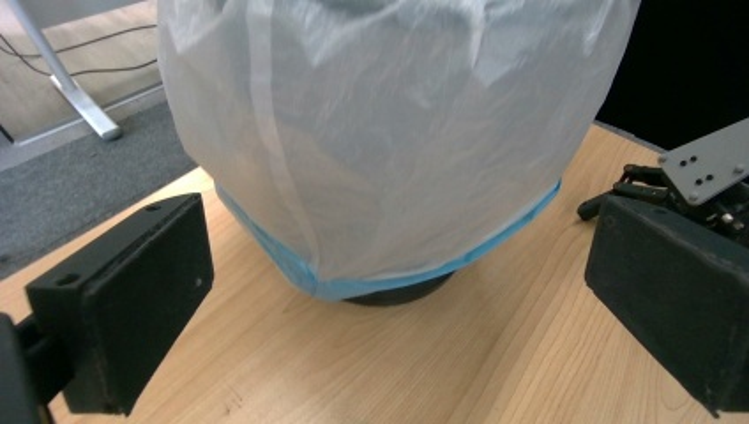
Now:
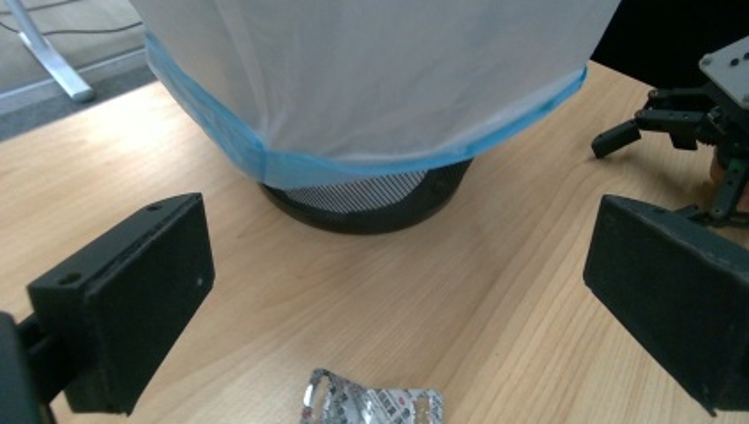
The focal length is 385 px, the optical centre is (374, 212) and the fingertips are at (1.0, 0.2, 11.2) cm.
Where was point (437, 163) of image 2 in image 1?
[443, 271]
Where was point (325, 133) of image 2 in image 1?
[362, 268]
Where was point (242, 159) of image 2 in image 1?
[298, 282]
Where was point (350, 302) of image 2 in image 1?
[377, 367]
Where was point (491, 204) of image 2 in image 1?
[491, 271]
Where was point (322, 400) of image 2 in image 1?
out of view
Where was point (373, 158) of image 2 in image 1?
[395, 275]
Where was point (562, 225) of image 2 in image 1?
[552, 287]
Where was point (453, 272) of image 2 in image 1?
[460, 337]
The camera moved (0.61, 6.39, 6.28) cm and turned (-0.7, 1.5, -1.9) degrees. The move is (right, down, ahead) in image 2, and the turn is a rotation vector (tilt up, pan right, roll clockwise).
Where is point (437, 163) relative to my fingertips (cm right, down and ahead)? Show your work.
Same point in image 1: (443, 271)
Lens distortion: small
Without the rotation = (443, 271) rotated by (0.7, -1.5, 1.9) degrees = (431, 268)
Disparity in y = 268 - 163 = 105 px
Pixels from centre = 268 - 212 = 56 px
Depth = (focal length * move down - pixels from centre * move ahead) / disparity = (385 * 6.39 - 56 * 6.28) / 105 = (2460.15 - 351.68) / 105 = 2108.47 / 105 = 20.1 cm
Right of the camera = (x - centre x) * depth / focal length = (437 - 374) * 20.1 / 385 = 3.3 cm
Down from the camera = (y - centre y) * depth / focal length = (163 - 212) * 20.1 / 385 = -2.6 cm
From the fingertips = (right, down, depth) - fingertips = (3.3, -2.6, 20.1) - (1.0, 0.2, 11.2) = (2.3, -2.8, 8.9) cm
Would the fingertips close on that exact spot? no
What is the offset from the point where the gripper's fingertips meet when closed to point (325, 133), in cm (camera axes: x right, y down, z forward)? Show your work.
Same point in image 1: (362, 268)
Lens distortion: small
Without the rotation = (362, 268) rotated by (0.7, -1.5, 1.9) degrees = (350, 263)
Disparity in y = 263 - 133 = 130 px
Pixels from centre = 263 - 212 = 51 px
Depth = (focal length * move down - pixels from centre * move ahead) / disparity = (385 * 6.39 - 51 * 6.28) / 130 = (2460.15 - 320.28) / 130 = 2139.87 / 130 = 16.5 cm
Right of the camera = (x - centre x) * depth / focal length = (325 - 374) * 16.5 / 385 = -2.1 cm
Down from the camera = (y - centre y) * depth / focal length = (133 - 212) * 16.5 / 385 = -3.4 cm
From the fingertips = (right, down, depth) - fingertips = (-2.1, -3.4, 16.5) - (1.0, 0.2, 11.2) = (-3.1, -3.6, 5.3) cm
Would the fingertips close on that exact spot? no
